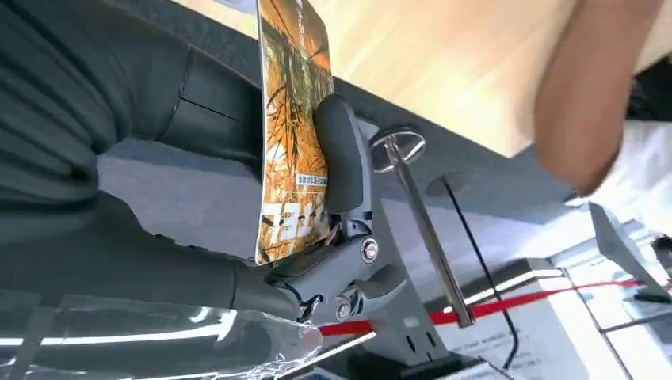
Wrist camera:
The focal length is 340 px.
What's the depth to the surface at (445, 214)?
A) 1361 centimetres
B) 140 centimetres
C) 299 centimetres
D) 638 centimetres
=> C)
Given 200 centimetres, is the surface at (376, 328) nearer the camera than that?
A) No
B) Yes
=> B)
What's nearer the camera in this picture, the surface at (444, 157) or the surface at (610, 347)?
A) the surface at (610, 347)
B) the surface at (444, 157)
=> B)
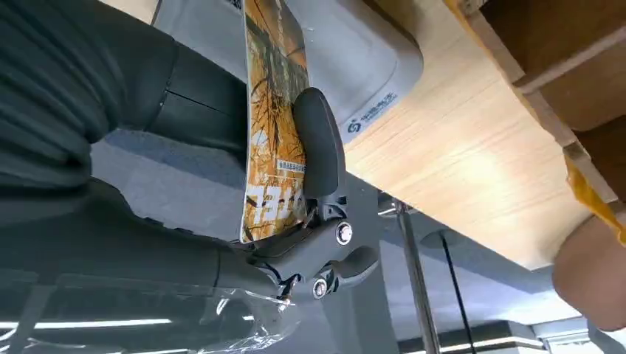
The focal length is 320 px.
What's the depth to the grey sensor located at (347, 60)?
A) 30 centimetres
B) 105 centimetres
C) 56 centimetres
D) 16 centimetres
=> D)
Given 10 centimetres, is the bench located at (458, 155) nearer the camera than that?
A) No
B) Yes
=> A)
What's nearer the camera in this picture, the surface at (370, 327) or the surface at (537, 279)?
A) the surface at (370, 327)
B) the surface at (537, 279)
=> A)
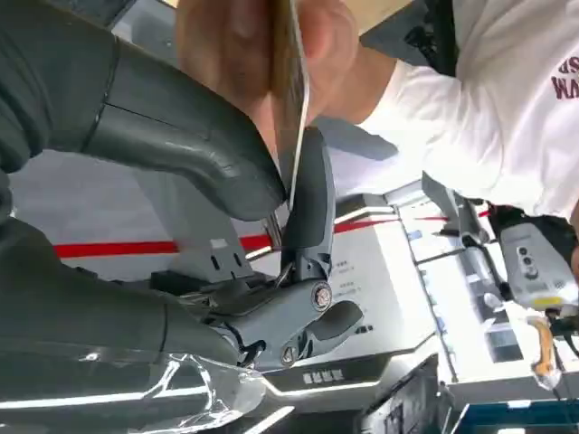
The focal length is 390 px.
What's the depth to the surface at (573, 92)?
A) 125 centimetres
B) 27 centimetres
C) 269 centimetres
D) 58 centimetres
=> D)
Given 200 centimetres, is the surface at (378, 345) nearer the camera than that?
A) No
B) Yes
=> A)
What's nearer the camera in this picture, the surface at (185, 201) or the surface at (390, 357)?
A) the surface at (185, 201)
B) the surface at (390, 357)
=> A)
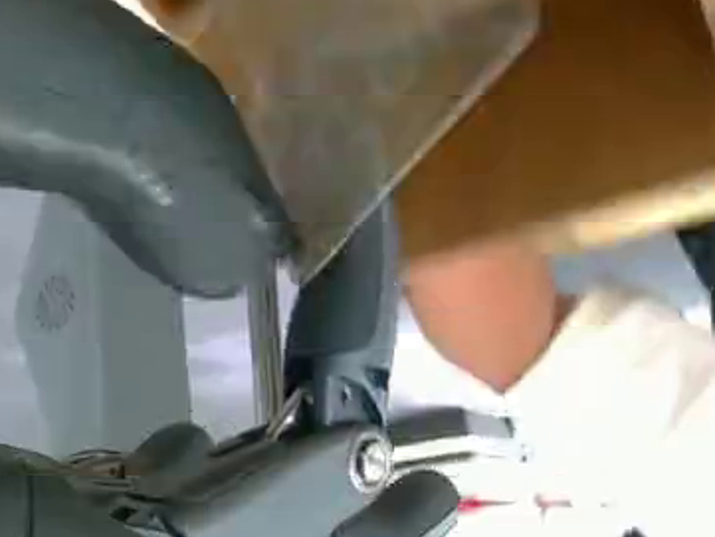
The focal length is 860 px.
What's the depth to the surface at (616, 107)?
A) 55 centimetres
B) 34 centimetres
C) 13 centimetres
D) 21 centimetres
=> D)
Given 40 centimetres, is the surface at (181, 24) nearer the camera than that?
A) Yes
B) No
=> A)
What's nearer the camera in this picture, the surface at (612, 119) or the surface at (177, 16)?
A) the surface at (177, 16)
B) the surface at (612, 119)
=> A)
